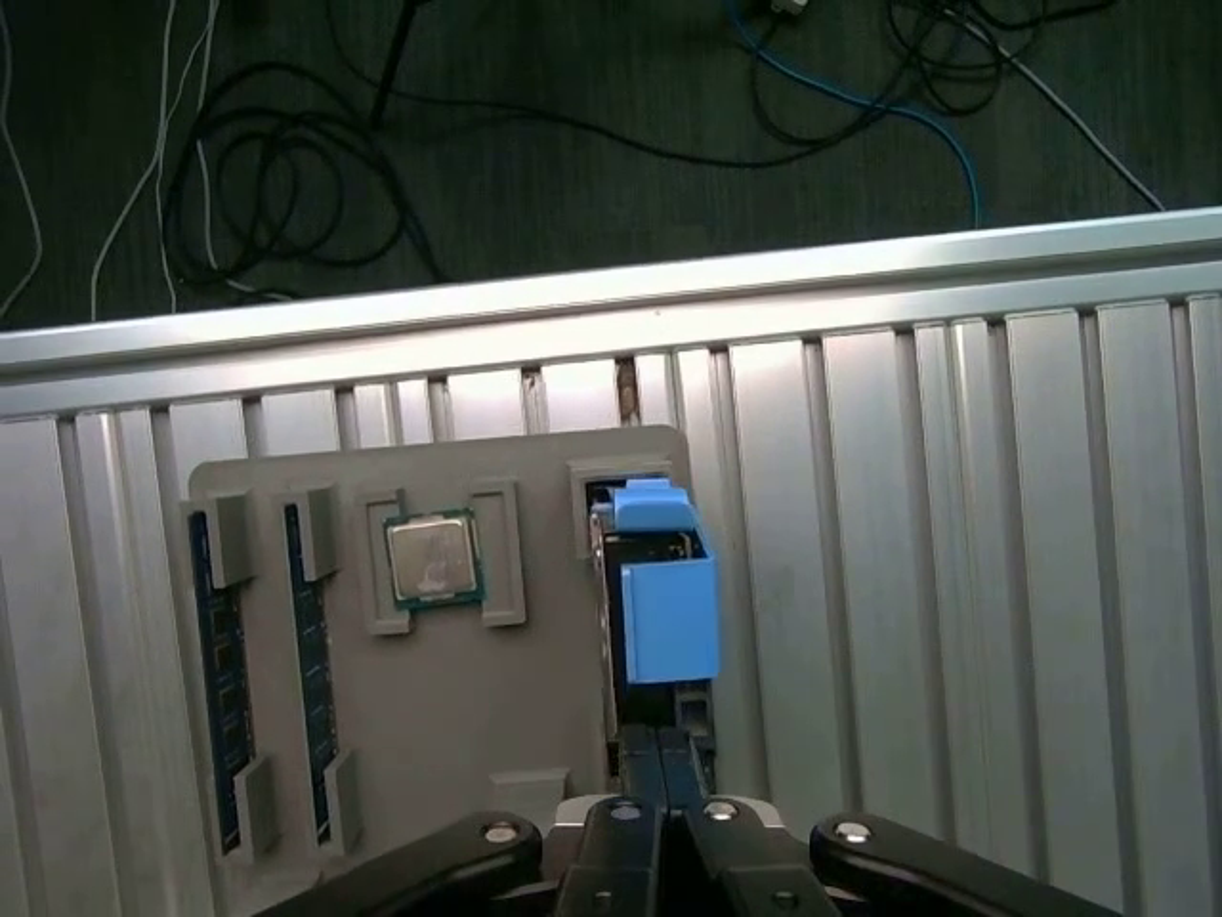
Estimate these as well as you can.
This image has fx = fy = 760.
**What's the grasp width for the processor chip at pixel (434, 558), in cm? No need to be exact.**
My estimate is 3cm.

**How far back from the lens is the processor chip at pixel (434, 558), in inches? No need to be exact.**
About 12in from the camera.

